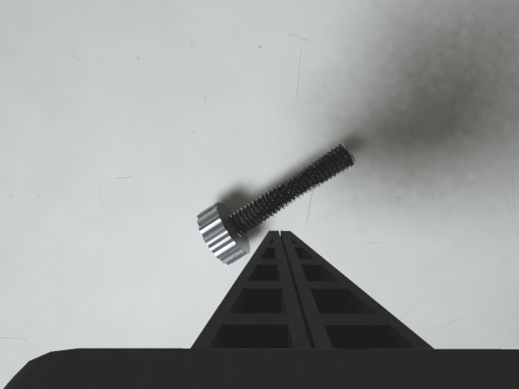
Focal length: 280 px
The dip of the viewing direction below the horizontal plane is 83 deg.
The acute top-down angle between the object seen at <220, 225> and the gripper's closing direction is 34 deg.
